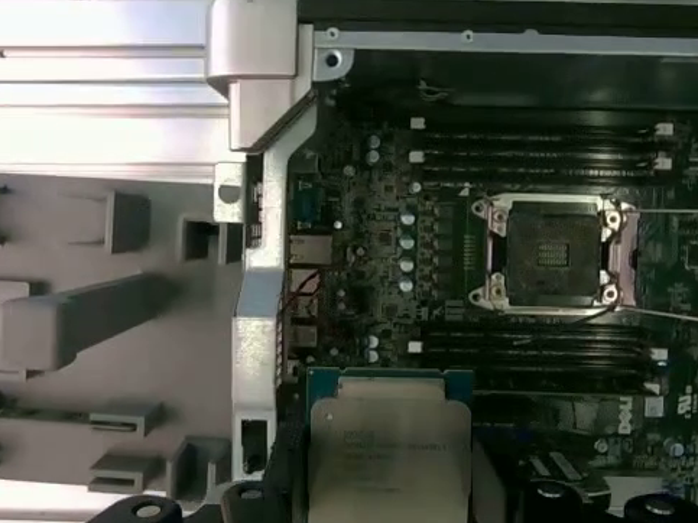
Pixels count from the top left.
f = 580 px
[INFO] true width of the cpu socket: 88 millimetres
